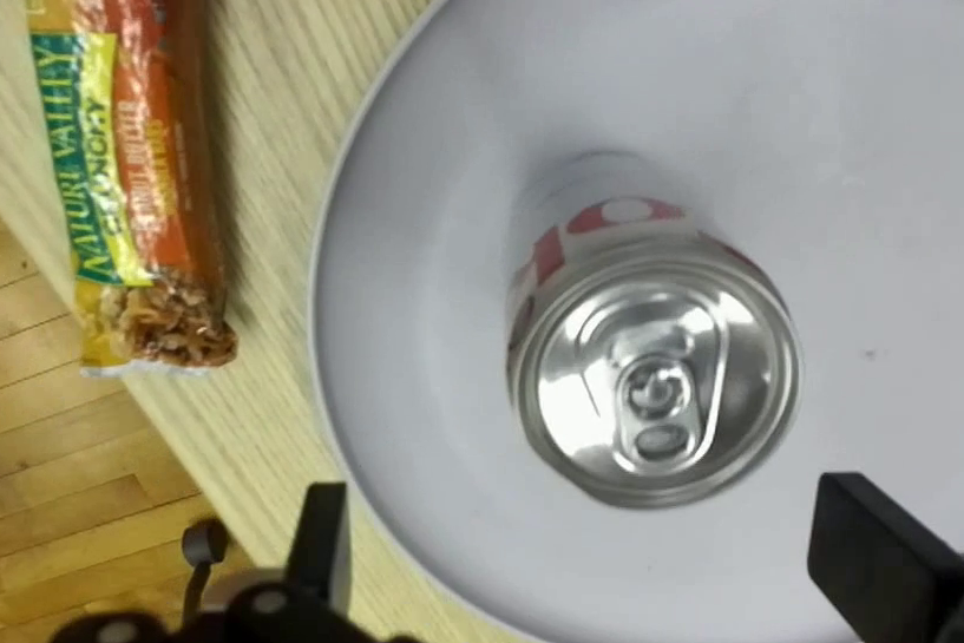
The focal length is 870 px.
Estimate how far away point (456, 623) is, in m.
0.328
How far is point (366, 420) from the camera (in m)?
0.282
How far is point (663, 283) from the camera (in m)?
0.159
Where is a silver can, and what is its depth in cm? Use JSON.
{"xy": [650, 343], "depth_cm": 16.1}
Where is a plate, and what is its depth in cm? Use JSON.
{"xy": [912, 143], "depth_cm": 23.9}
